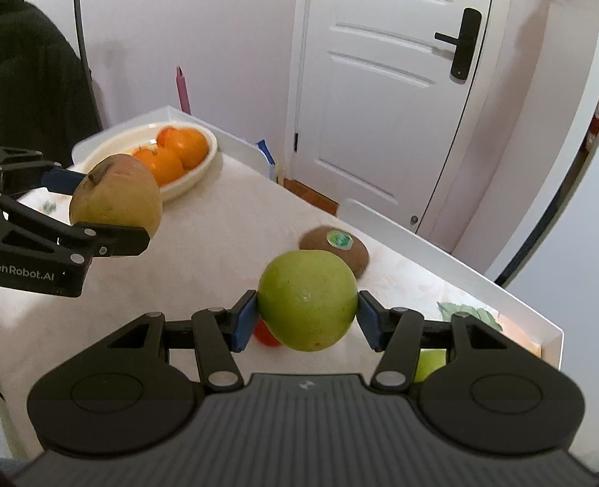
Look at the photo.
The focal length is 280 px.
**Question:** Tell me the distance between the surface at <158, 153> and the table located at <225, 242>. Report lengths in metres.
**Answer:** 0.134 metres or so.

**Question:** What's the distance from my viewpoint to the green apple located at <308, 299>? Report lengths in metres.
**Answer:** The green apple located at <308, 299> sits about 0.117 metres away.

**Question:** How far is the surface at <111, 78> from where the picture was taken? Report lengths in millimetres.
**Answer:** The camera is 620 millimetres from the surface at <111, 78>.

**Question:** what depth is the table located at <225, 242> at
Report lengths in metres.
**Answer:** The table located at <225, 242> sits about 0.274 metres away.

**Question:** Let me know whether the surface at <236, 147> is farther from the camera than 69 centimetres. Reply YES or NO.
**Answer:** NO

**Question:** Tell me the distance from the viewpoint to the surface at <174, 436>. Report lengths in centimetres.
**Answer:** Somewhere near 3.9 centimetres.

